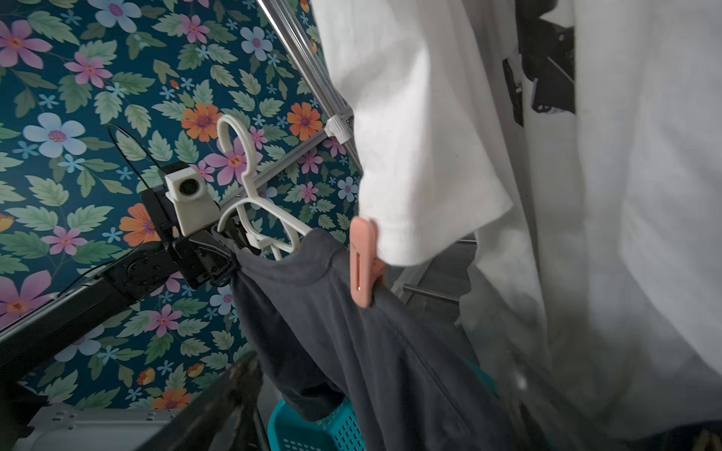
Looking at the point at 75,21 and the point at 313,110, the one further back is the point at 313,110.
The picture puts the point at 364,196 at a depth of 127 mm.
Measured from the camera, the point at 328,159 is 898 mm away.
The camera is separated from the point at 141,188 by 627 mm.
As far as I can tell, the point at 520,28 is 201 mm from the camera.
